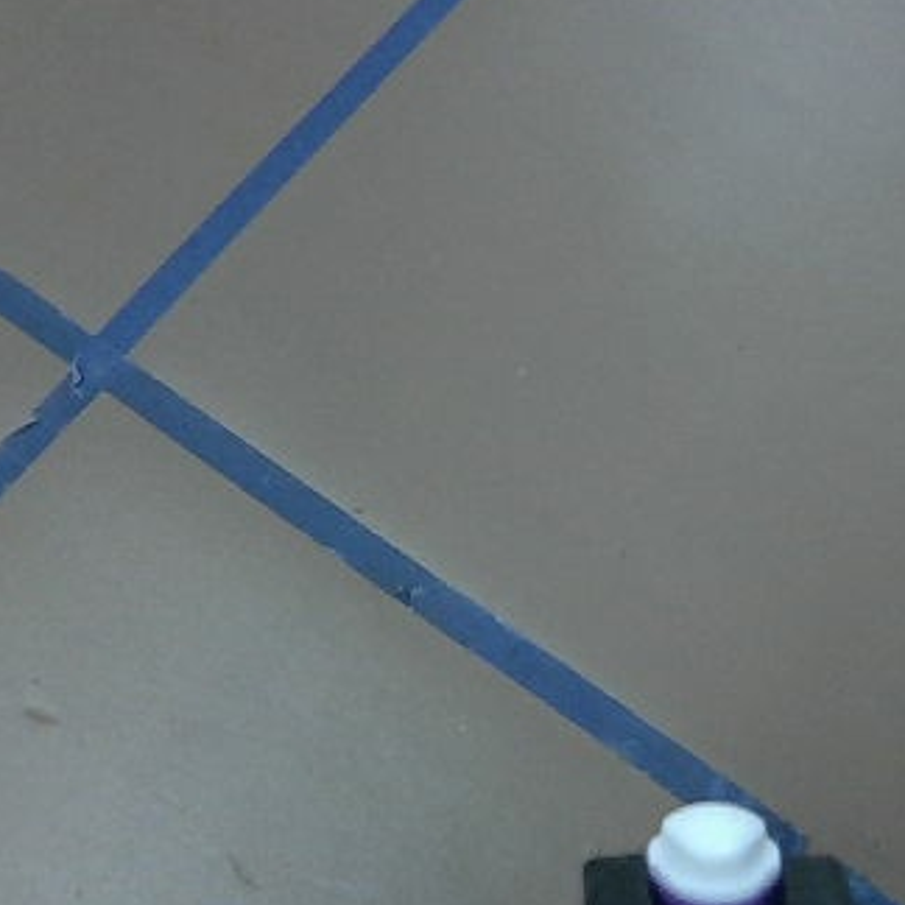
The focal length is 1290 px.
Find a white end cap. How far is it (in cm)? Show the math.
Location: (710, 858)
Edges: (649, 853), (777, 853)
Size in the image = 777 - 649 = 128 px
Real size ≈ 1.4 cm
Distance = focal length · real size / size in the image = 1290 · 1.4 / 128 = 14.1 cm
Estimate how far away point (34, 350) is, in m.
0.330
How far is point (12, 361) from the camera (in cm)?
32.9
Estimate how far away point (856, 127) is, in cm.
35.1
